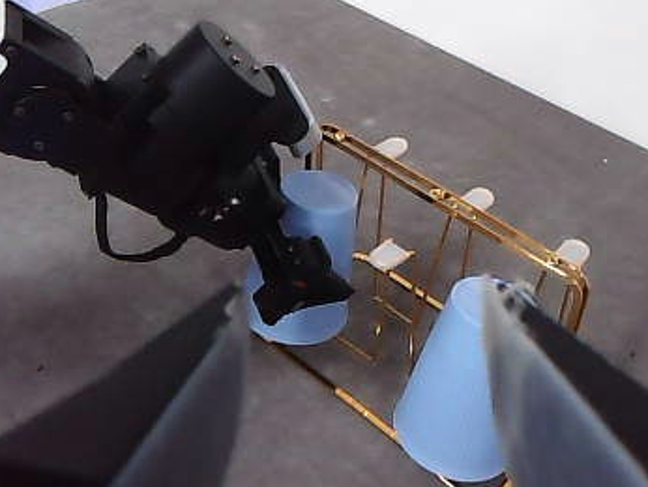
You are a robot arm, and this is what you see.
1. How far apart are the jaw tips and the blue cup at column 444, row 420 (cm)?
About 41.0 cm.
